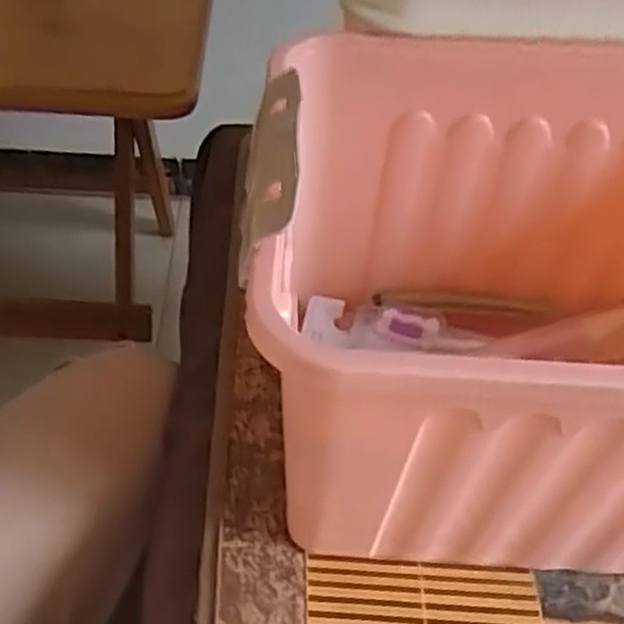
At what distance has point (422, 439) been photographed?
30.3cm

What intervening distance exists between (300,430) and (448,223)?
19.6 cm

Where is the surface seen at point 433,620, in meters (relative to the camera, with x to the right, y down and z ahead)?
(0.059, 0.150, 0.371)

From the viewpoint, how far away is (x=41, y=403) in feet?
1.500

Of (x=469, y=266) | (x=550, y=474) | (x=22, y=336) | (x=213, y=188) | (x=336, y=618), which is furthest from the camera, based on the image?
(x=22, y=336)

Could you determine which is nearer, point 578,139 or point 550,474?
point 550,474

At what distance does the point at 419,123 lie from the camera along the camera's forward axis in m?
0.420

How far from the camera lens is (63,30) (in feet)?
1.974

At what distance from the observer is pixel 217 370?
0.475 m

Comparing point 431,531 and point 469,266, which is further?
point 469,266

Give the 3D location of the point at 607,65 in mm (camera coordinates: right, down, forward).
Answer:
(134, -109, 396)

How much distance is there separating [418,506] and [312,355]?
0.448ft

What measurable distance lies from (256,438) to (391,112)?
18.4cm

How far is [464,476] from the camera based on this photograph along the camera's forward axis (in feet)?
1.091

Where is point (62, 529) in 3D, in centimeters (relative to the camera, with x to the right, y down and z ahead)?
(-14.4, 12.6, 43.0)

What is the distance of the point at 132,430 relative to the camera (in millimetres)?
461

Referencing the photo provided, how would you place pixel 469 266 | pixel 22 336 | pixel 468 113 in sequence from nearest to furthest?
pixel 468 113
pixel 469 266
pixel 22 336

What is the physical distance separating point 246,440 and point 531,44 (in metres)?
0.237

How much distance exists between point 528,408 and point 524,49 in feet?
0.616

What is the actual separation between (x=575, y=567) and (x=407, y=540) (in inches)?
3.46

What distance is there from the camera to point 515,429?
0.297 m

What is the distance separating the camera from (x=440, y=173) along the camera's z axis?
0.445 m

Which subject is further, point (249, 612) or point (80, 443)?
point (80, 443)
